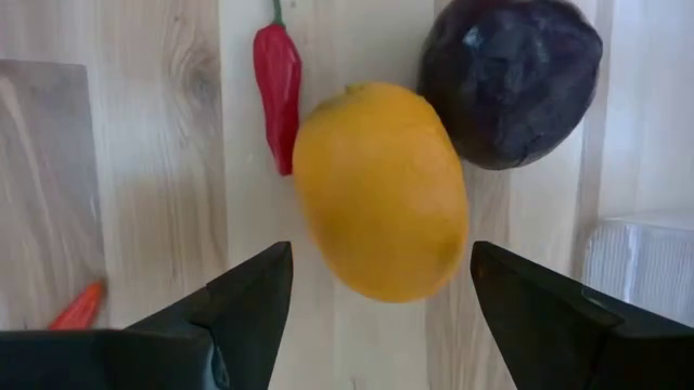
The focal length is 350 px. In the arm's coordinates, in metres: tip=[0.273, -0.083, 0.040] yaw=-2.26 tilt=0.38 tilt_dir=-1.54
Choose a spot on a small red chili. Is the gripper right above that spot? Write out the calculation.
Small red chili: at (275, 54)
Spot straight below the gripper: (383, 259)
Error right in the picture: about -0.029 m
Error up in the picture: about 0.070 m
Picture right, in the arm's axes = (cos(yaw), sin(yaw)) = (cos(-2.26), sin(-2.26)) = (-0.636, -0.772)
Picture up, in the arm's axes = (-sin(yaw), cos(yaw)) = (0.772, -0.636)
Move = error right * picture right + error up * picture up = -0.029 * (-0.636, -0.772) + 0.070 * (0.772, -0.636) = (0.072, -0.022) m
New position = tip + move = (0.273, -0.083) + (0.072, -0.022) = (0.345, -0.105) m
Length of the move = sqrt(0.072^2 + (-0.022)^2) = 0.075 m
Lined up (within 0.02 m)? 0.075 >= 0.02, so no
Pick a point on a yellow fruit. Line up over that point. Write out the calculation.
Yellow fruit: at (380, 171)
Spot straight below the gripper: (383, 259)
Error right in the picture: about -0.003 m
Error up in the picture: about 0.027 m
Picture right, in the arm's axes = (cos(yaw), sin(yaw)) = (cos(-2.26), sin(-2.26)) = (-0.636, -0.772)
Picture up, in the arm's axes = (-sin(yaw), cos(yaw)) = (0.772, -0.636)
Move = error right * picture right + error up * picture up = -0.003 * (-0.636, -0.772) + 0.027 * (0.772, -0.636) = (0.023, -0.015) m
New position = tip + move = (0.273, -0.083) + (0.023, -0.015) = (0.296, -0.098) m
Length of the move = sqrt(0.023^2 + (-0.015)^2) = 0.027 m
Lined up already (within 0.02 m)? 0.027 >= 0.02, so no
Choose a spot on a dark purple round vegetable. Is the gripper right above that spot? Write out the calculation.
Dark purple round vegetable: at (512, 57)
Spot straight below the gripper: (383, 259)
Error right in the picture: about 0.039 m
Error up in the picture: about 0.062 m
Picture right, in the arm's axes = (cos(yaw), sin(yaw)) = (cos(-2.26), sin(-2.26)) = (-0.636, -0.772)
Picture up, in the arm's axes = (-sin(yaw), cos(yaw)) = (0.772, -0.636)
Move = error right * picture right + error up * picture up = 0.039 * (-0.636, -0.772) + 0.062 * (0.772, -0.636) = (0.023, -0.070) m
New position = tip + move = (0.273, -0.083) + (0.023, -0.070) = (0.296, -0.153) m
Length of the move = sqrt(0.023^2 + (-0.070)^2) = 0.074 m
Lined up (within 0.02 m)? 0.074 >= 0.02, so no
